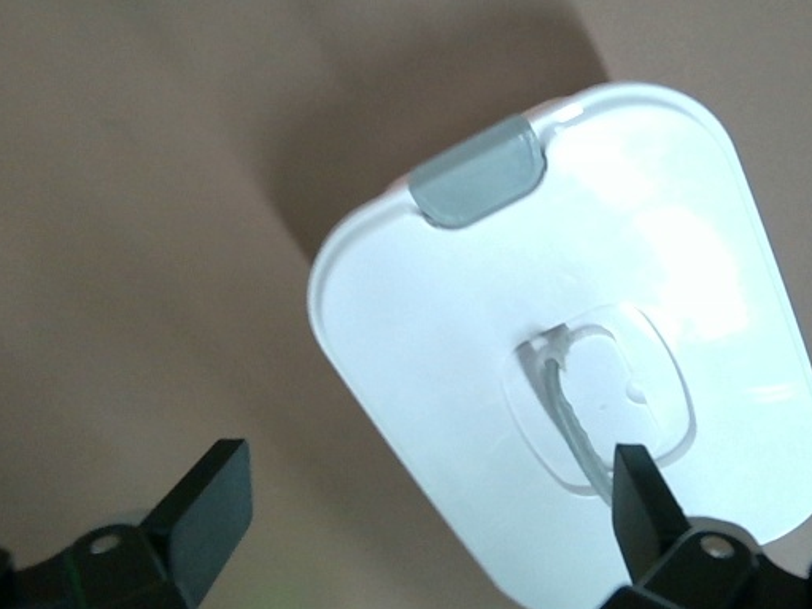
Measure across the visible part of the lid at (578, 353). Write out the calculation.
Actual size ≈ 22.9 cm
Opposite edges: (382, 433), (777, 274)
Size in pixels = √((777 - 382)² + (433 - 274)²) = 426 px
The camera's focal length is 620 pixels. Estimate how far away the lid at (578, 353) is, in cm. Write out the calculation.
Depth = focal length · actual size / size in pixels = 620 · 22.9 / 426 = 33.3 cm
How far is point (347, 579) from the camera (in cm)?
57.3
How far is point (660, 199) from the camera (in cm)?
29.6
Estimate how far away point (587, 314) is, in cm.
32.2
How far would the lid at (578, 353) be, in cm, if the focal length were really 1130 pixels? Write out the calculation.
Depth = focal length · actual size / size in pixels = 1130 · 22.9 / 426 = 60.7 cm
